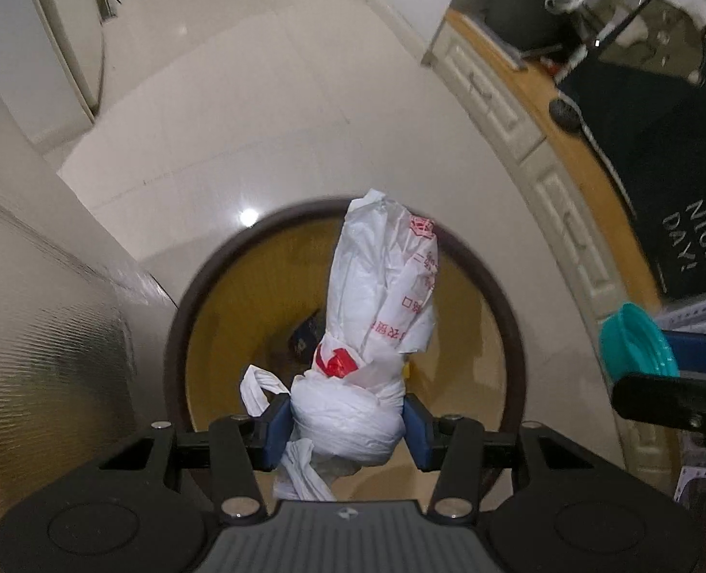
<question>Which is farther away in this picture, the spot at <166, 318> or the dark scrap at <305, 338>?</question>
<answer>The spot at <166, 318>.</answer>
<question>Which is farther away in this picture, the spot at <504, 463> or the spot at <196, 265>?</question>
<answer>The spot at <196, 265>.</answer>
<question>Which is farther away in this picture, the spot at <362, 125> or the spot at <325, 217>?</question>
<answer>The spot at <362, 125>.</answer>
